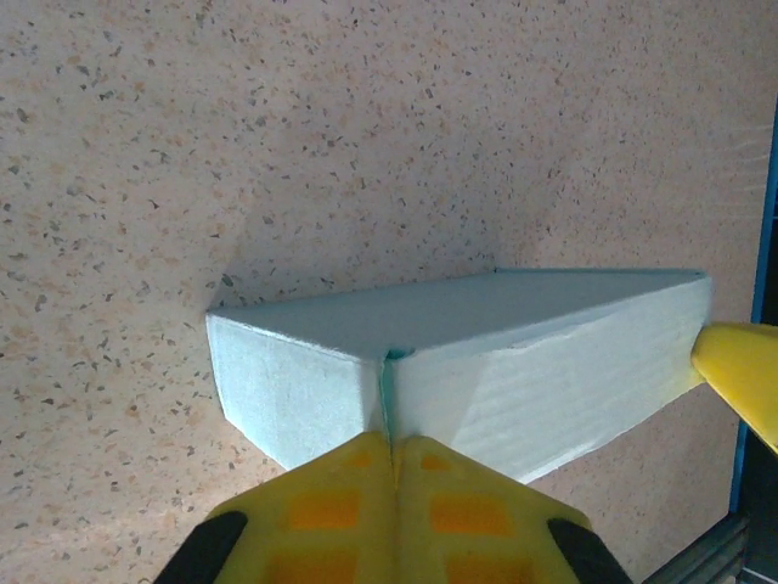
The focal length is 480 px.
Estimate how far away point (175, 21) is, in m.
0.149
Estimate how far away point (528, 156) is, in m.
0.261
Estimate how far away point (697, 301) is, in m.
0.167
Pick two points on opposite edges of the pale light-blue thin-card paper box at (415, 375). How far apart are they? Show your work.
Physical size ≈ 17.6 cm
Edge pixels: (214, 375), (694, 375)
Size in pixels = 694 - 214 = 480 px
